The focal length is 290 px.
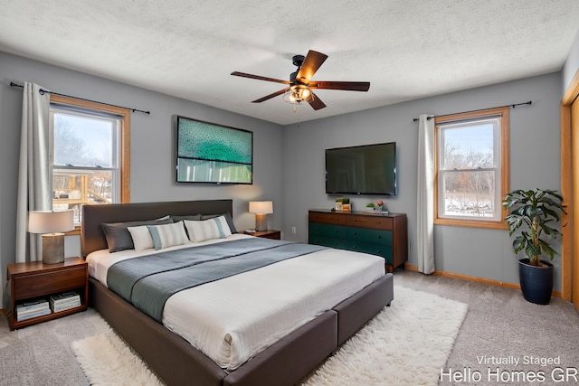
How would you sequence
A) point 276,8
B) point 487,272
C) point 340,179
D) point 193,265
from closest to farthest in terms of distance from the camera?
point 276,8, point 193,265, point 487,272, point 340,179

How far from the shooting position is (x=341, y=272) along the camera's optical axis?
251cm

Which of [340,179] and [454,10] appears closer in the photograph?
[454,10]

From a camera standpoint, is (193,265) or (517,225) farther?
(517,225)

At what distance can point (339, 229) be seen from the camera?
480 cm

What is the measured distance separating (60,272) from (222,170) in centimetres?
264

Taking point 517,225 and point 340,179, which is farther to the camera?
point 340,179

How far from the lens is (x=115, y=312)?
2.49 metres

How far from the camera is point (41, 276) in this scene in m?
2.73

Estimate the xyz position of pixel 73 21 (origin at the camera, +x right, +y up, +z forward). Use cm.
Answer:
(-181, 144, 242)

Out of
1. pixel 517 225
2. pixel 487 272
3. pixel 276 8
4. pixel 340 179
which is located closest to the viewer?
pixel 276 8

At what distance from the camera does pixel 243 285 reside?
2145 mm

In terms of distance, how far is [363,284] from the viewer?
8.79 ft

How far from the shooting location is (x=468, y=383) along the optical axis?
1.94m

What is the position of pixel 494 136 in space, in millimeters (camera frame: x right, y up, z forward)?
(2775, 772, 3900)

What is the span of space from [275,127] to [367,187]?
2382 mm

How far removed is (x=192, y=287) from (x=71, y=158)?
8.57 feet

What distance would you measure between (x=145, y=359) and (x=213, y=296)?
2.43 ft

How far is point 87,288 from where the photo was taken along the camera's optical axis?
3.00 metres

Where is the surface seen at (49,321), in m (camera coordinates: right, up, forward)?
(-2.31, -1.24, 2.78)

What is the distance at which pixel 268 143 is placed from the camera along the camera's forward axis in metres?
5.88

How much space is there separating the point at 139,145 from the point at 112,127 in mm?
387

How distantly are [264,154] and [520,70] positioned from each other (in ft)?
13.4
